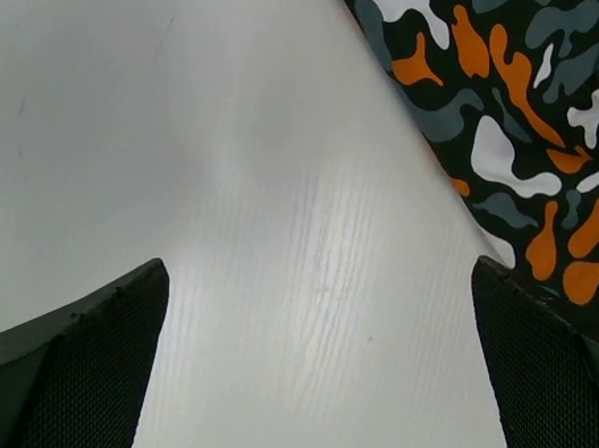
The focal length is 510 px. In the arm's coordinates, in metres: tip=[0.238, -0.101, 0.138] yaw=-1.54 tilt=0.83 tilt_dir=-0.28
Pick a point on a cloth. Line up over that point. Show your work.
Cloth: at (550, 27)
Going straight down, the gripper lands at: (245, 214)
Offset right in the image ≈ 0.173 m
Offset up in the image ≈ 0.102 m
Image right, in the arm's axes = (cos(yaw), sin(yaw)) = (cos(-1.54), sin(-1.54)) = (0.031, -1.000)
Image up, in the arm's axes = (-sin(yaw), cos(yaw)) = (1.000, 0.031)
Move = offset right × image right + offset up × image up = 0.173 × (0.031, -1.000) + 0.102 × (1.000, 0.031) = (0.107, -0.170) m
Target = tip + move = (0.238, -0.101) + (0.107, -0.170) = (0.345, -0.271) m
Length of the move = √(0.107² + (-0.170)²) = 0.201 m
Lined up to begin with (within 0.02 m)? 0.201 ≥ 0.02, so no
